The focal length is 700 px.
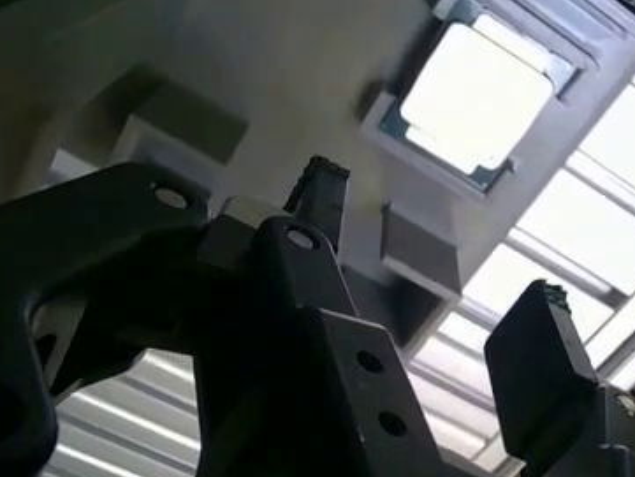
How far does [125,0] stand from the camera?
17.1 centimetres

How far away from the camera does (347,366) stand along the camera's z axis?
8.2 centimetres

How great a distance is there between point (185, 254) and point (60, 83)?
0.141ft

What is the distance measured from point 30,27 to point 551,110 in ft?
0.576

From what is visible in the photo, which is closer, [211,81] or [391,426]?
[391,426]

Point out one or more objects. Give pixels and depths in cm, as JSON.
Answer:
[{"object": "cpu", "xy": [475, 101], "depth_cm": 23.4}]

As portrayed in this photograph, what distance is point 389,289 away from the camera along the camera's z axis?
289 mm

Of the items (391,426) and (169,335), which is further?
(169,335)

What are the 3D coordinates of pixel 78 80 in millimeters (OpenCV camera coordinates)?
(-48, -32, 151)

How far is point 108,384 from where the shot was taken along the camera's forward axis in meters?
0.341

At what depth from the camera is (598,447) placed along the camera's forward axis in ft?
0.324

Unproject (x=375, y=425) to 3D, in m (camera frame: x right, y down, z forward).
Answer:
(0.006, 0.020, 0.075)

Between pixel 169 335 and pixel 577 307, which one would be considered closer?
pixel 169 335

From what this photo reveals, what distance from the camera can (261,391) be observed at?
0.091 m

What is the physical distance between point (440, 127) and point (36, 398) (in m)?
0.193

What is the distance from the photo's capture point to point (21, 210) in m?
0.093

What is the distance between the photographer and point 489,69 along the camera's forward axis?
0.750 feet

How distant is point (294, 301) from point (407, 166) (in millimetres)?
178
